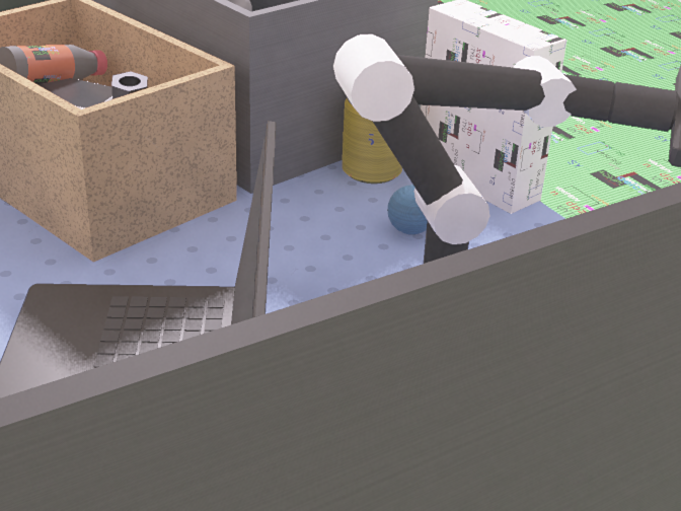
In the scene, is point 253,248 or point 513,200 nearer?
point 253,248

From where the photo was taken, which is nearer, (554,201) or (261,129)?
(261,129)

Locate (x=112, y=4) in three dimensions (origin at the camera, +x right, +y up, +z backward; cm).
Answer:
(-29.3, 32.4, -136.0)

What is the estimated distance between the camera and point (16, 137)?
1.142m

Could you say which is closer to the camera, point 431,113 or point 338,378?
point 338,378

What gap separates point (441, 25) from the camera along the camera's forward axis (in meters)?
1.233

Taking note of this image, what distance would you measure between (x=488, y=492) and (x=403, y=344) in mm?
186

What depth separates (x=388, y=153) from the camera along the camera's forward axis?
1.273m

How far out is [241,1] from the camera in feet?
4.709

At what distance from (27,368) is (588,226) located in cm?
54.3

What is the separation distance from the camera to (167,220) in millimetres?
1177

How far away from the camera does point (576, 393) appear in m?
0.738

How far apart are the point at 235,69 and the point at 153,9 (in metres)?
0.168

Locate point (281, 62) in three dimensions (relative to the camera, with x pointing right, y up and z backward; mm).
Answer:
(-68, 221, -1202)

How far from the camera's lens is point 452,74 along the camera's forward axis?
926mm

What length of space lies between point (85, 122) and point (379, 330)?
55.2 centimetres

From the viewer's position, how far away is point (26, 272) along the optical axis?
1106 mm
